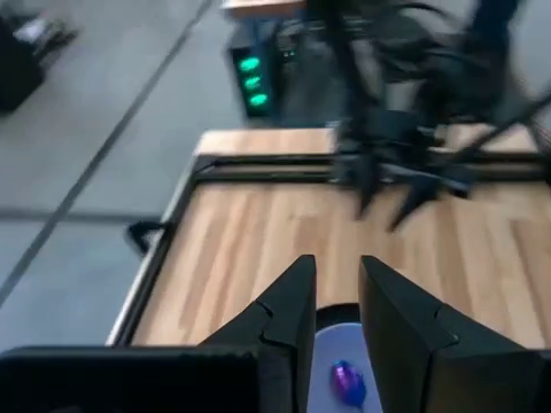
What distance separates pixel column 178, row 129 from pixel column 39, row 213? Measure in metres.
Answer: 0.98 metres.
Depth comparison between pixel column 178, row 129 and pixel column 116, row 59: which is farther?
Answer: Pixel column 116, row 59.
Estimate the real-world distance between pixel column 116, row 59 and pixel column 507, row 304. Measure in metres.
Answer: 3.82 metres.
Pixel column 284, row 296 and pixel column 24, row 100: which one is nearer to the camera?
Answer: Pixel column 284, row 296.
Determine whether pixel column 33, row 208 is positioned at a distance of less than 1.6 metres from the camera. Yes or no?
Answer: No.
